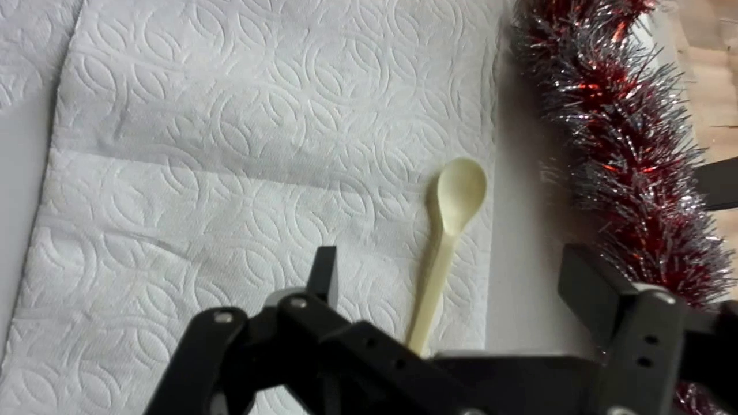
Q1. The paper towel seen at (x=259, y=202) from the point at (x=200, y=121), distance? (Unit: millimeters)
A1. I get 62mm.

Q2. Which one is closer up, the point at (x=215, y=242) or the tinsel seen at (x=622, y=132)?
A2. The closer one is the point at (x=215, y=242).

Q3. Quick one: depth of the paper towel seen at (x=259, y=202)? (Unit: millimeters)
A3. I'd say 268mm.

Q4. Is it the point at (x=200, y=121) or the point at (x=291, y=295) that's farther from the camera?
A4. That's the point at (x=200, y=121).

